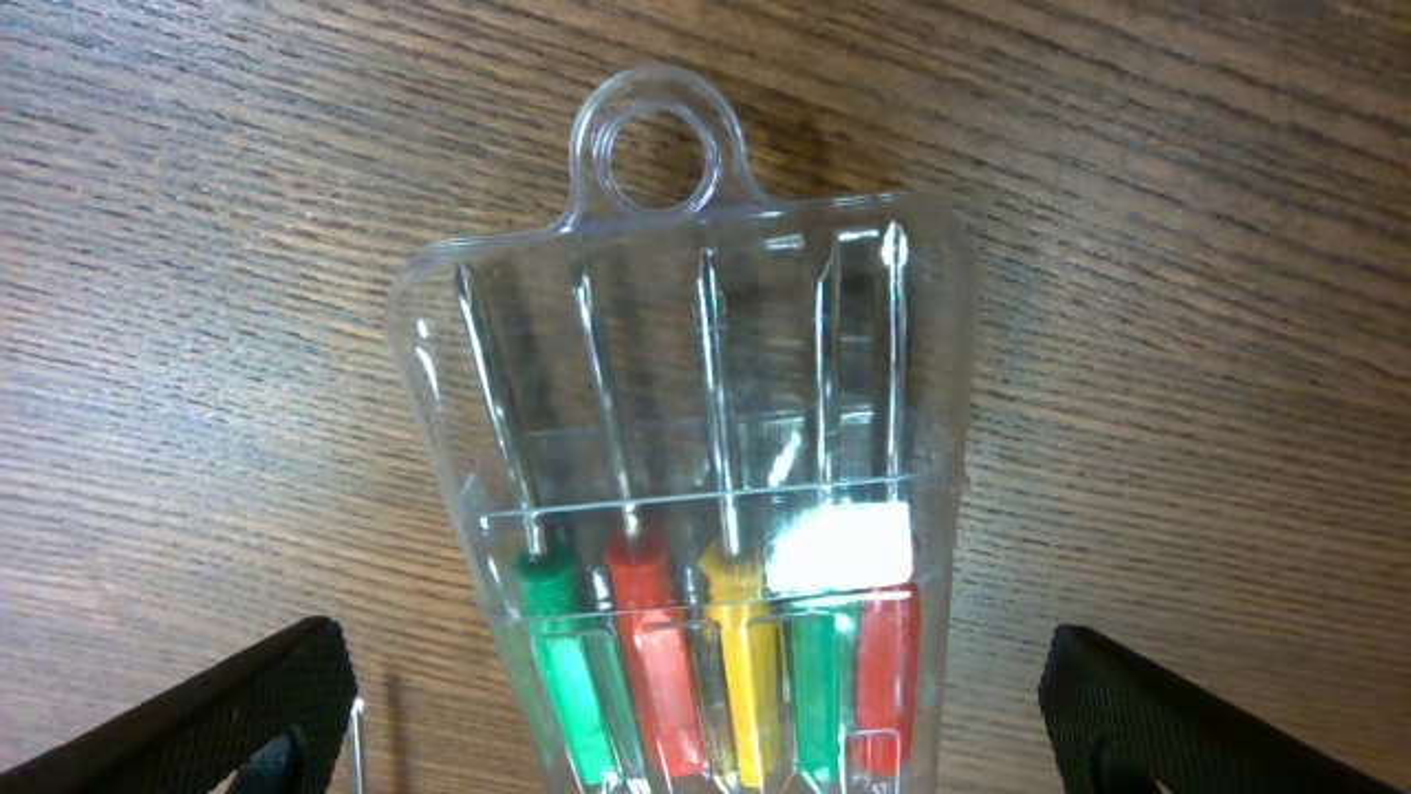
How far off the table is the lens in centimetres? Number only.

9.9

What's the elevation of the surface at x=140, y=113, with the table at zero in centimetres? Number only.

0.0

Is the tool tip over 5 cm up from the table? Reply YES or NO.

NO.

